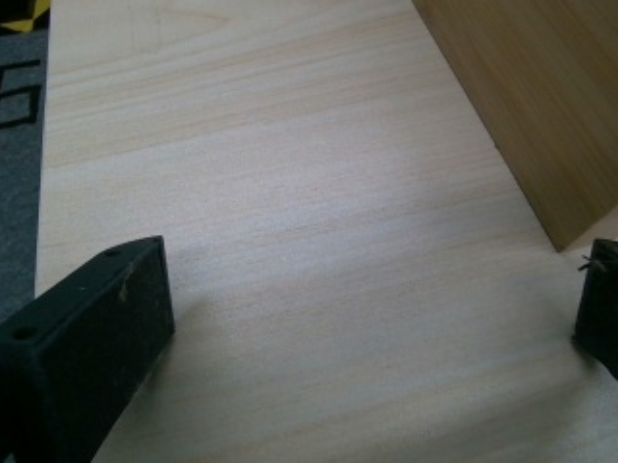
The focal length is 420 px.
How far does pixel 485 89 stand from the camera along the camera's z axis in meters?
0.112

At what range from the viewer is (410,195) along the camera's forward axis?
0.109 m

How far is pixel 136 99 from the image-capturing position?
130 mm

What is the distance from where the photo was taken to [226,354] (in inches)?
3.74

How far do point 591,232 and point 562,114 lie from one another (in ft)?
0.090

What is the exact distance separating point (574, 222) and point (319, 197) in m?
0.061

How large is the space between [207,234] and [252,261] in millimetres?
14

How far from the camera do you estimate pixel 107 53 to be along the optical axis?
0.457 ft

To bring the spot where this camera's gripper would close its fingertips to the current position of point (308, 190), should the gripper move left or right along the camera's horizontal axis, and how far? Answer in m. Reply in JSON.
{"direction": "left", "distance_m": 0.018}

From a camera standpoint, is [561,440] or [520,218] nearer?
[561,440]

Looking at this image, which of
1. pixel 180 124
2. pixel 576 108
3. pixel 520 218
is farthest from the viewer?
pixel 180 124

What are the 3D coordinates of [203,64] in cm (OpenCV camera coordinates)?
(-3.3, -5.3, 13.5)

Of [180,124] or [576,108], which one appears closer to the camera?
[576,108]

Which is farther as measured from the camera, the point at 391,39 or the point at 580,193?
the point at 391,39

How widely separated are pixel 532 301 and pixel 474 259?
0.053 ft

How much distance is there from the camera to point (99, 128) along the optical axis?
12.5 centimetres

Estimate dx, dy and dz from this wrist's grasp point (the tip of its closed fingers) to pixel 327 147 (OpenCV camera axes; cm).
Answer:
(-1.2, -3.0, 0.6)

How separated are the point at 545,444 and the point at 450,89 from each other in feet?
0.317

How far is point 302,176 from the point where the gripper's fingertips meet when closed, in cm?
2.9

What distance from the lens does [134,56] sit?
0.138 m

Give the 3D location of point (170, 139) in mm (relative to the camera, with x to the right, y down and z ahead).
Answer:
(-39, -26, 122)

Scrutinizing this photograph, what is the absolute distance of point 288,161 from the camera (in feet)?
0.382

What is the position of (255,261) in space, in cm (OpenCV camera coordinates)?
(-1.3, 0.7, 10.4)

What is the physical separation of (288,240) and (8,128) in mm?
975

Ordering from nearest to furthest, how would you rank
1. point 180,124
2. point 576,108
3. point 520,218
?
point 576,108, point 520,218, point 180,124

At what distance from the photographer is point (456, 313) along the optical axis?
0.095 metres

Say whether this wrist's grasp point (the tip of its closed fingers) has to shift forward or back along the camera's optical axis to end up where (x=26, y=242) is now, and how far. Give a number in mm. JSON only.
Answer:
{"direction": "forward", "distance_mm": 627}
